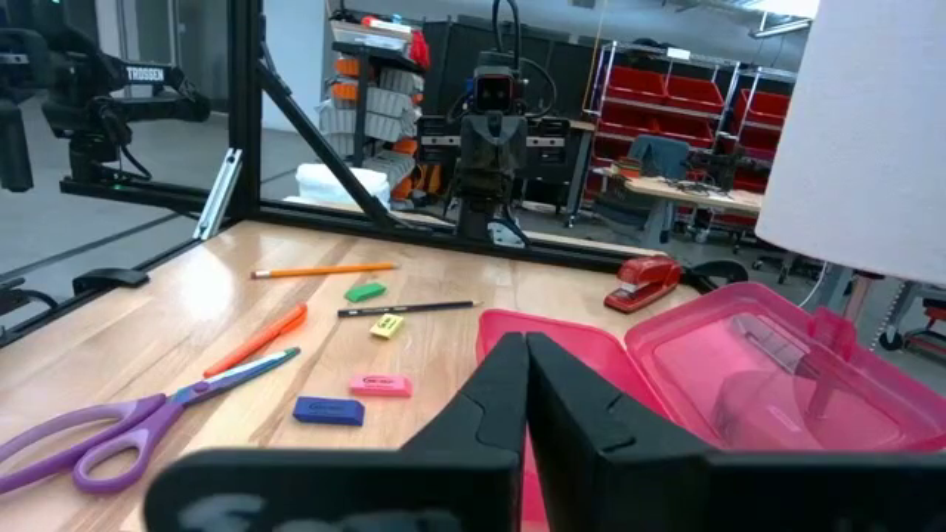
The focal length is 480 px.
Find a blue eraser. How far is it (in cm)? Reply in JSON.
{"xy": [317, 408], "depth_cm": 35.0}
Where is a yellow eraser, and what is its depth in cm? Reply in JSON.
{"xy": [386, 327], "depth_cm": 48.6}
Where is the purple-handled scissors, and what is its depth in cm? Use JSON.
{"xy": [145, 415], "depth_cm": 31.4}
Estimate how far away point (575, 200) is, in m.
4.34
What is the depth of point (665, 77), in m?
4.16
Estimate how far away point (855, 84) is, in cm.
28.3
